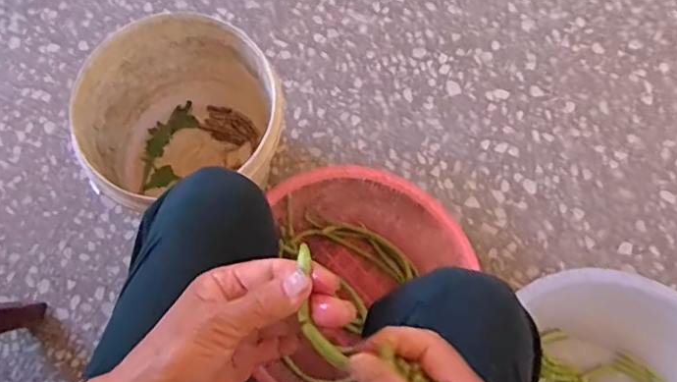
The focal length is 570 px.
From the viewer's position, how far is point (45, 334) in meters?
0.839

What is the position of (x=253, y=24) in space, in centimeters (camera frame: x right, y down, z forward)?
(-16.1, -31.4, 103.6)

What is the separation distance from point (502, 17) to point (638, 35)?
23.9 cm

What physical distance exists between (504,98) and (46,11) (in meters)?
0.867

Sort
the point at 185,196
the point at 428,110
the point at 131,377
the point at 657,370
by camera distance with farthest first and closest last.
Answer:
the point at 428,110 > the point at 657,370 > the point at 185,196 > the point at 131,377

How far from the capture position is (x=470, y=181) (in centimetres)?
99.3

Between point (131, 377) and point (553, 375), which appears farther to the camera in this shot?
point (553, 375)

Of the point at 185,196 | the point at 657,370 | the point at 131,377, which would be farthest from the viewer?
the point at 657,370

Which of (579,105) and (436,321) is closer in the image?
(436,321)

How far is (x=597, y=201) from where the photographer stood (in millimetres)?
1007

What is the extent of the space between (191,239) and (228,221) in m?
0.036

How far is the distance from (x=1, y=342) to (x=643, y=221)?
1.015 meters

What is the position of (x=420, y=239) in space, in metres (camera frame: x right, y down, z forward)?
(0.117, 0.069, 0.921)

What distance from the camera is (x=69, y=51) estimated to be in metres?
0.983

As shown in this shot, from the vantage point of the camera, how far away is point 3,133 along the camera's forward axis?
0.918m

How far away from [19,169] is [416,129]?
2.260ft

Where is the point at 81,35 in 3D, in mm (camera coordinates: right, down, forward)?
(-487, -293, 995)

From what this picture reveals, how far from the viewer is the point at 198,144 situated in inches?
37.26

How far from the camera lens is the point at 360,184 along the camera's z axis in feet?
3.047

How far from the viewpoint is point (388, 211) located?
93.0 centimetres

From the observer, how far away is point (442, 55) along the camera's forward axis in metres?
1.052

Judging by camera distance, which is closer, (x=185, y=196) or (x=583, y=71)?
(x=185, y=196)

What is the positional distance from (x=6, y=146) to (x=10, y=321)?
32.3cm
